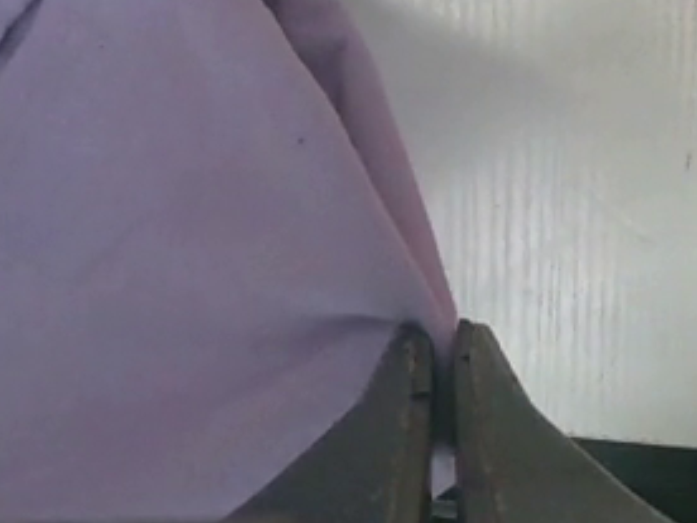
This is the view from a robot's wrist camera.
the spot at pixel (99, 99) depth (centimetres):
27.9
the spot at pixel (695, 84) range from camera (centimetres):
26.0
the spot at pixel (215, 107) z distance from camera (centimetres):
25.5
